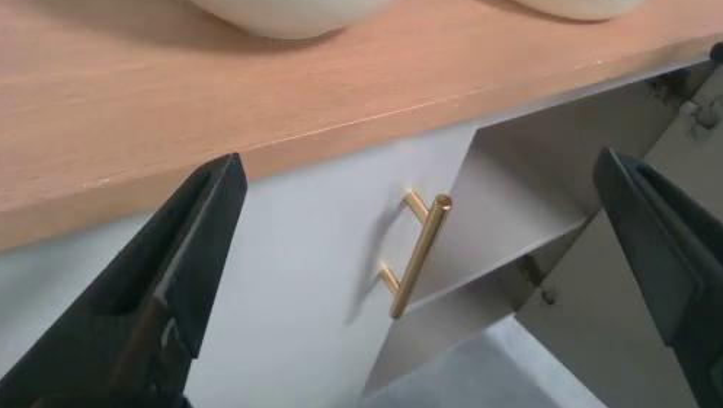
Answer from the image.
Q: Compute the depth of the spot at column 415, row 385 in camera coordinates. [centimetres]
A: Depth: 89.5 centimeters.
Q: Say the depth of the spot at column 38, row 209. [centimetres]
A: The spot at column 38, row 209 sits about 13.5 centimeters away.
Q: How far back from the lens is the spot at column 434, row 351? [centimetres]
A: Its depth is about 81.5 centimeters.
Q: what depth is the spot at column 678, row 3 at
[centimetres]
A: The spot at column 678, row 3 sits about 34.8 centimeters away.
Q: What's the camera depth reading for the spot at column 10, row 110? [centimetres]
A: About 15.5 centimeters.
